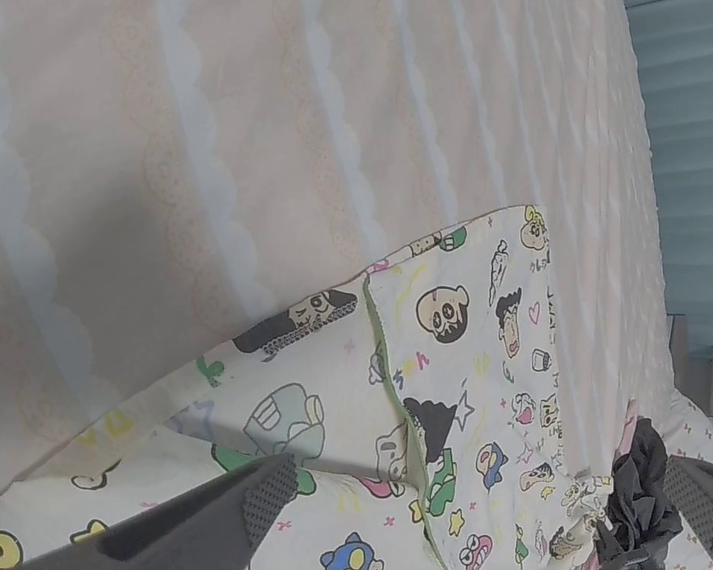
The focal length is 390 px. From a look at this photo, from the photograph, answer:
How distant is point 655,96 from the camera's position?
922 mm

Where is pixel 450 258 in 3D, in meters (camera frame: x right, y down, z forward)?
(0.063, -0.018, 0.262)

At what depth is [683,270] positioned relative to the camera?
3.865 ft

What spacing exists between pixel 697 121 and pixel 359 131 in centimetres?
130.3

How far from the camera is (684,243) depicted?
1.115 metres

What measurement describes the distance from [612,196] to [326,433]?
0.601 metres

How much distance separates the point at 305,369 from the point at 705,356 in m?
1.994

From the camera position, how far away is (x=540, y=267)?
1.172 feet

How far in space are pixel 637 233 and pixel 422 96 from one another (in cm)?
71.5

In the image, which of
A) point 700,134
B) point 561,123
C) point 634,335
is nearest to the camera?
point 561,123

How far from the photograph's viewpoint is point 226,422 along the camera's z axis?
0.568ft

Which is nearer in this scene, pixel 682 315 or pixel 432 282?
pixel 432 282

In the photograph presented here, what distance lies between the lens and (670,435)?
972mm

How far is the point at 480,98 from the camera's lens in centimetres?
29.3

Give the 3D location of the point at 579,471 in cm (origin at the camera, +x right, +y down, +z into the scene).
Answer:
(30.1, 27.6, 47.1)

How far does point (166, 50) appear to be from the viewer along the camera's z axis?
149 mm

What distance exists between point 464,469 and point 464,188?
21.6cm

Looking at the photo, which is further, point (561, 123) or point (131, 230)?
point (561, 123)

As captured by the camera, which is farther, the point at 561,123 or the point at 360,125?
the point at 561,123

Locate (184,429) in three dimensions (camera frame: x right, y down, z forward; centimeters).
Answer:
(-7.3, 5.8, 15.9)

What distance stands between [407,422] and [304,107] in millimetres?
193

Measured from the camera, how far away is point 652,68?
0.880m

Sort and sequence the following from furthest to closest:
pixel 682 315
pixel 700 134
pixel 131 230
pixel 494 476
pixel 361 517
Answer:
pixel 682 315 > pixel 700 134 > pixel 494 476 > pixel 361 517 > pixel 131 230
